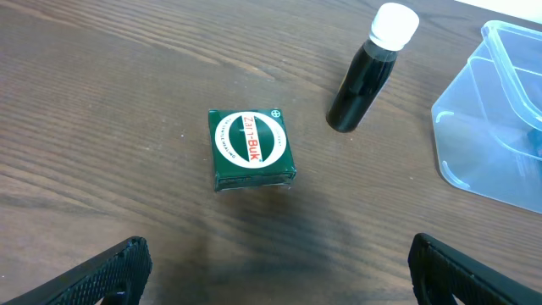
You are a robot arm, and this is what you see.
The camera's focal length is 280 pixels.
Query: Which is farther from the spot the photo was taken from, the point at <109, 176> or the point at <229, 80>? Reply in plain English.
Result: I think the point at <229, 80>.
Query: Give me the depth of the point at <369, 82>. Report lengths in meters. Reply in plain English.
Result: The depth is 0.225 m.
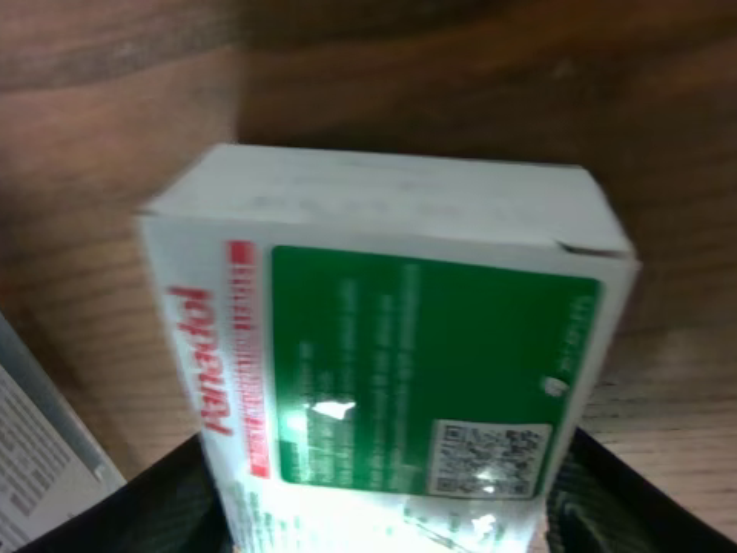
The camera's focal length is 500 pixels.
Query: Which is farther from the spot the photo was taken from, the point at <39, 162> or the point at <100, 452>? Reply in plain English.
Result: I think the point at <100, 452>.
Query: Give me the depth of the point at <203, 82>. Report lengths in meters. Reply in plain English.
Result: The depth is 0.067 m.
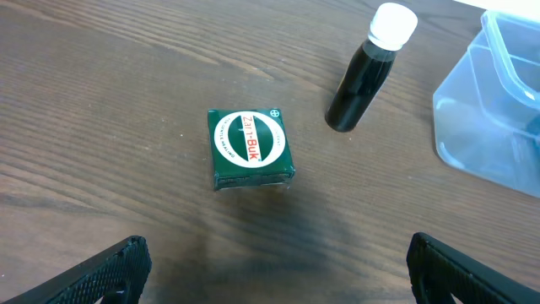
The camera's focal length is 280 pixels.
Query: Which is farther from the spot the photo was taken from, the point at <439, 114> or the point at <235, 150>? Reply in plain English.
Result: I think the point at <439, 114>.
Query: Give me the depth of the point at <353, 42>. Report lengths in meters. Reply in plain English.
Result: The depth is 0.367 m.
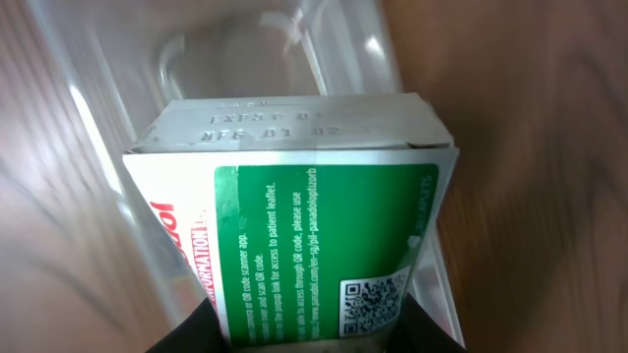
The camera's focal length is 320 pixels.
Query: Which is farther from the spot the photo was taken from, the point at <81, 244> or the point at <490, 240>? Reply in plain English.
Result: I think the point at <490, 240>.
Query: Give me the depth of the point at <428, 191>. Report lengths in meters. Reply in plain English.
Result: The depth is 0.051 m.
